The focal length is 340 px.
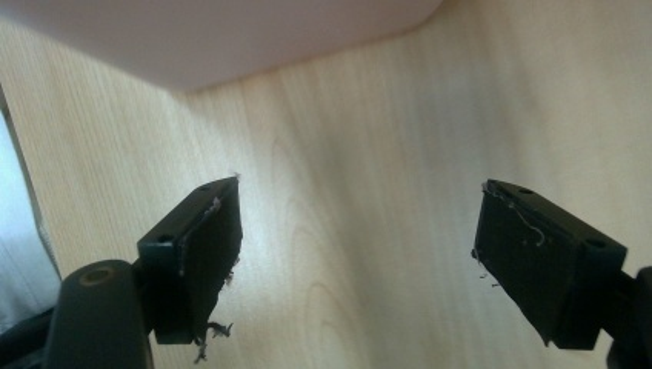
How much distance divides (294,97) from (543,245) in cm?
12.7

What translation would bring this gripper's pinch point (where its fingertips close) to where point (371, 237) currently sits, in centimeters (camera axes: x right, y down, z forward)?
(1.5, 2.1, 5.9)

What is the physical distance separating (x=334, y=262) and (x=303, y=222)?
2.6 cm

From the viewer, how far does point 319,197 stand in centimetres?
17.0

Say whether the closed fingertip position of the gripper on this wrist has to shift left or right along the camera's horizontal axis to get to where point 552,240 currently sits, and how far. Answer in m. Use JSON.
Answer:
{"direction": "right", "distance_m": 0.040}

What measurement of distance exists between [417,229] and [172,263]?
0.428ft

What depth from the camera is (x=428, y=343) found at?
0.572 feet

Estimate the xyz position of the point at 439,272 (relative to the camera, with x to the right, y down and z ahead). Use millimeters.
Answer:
(59, 46, 172)

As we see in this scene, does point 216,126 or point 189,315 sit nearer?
point 189,315

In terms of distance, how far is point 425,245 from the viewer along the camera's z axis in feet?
0.562

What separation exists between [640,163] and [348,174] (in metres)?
0.149

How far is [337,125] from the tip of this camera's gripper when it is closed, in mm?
66

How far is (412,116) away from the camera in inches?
6.61

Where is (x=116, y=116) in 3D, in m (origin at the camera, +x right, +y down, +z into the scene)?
(-0.105, -0.034, 0.167)

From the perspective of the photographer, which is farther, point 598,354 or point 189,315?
point 598,354

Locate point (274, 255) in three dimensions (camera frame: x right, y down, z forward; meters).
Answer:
(-0.026, 0.037, 0.171)

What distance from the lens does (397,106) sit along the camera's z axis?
168 millimetres

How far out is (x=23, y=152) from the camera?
0.549 feet

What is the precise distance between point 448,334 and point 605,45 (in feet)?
0.546

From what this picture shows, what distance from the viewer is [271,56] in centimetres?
14.8

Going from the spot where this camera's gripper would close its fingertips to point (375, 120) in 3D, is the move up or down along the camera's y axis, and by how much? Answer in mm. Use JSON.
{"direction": "up", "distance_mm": 38}

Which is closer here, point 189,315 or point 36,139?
point 189,315

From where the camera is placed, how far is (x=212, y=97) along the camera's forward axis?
0.547 ft

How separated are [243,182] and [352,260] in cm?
6.9

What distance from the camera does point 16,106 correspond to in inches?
6.55
